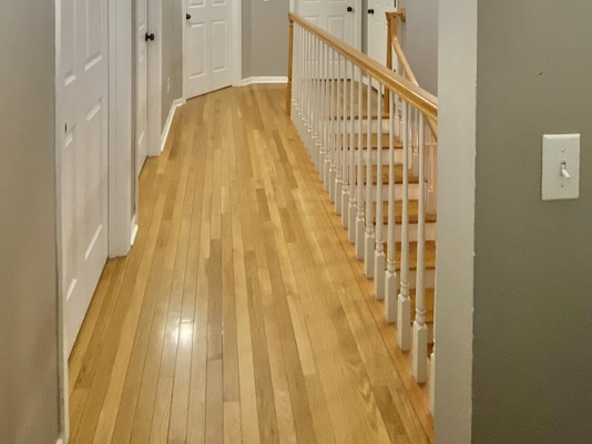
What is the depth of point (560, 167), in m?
1.067
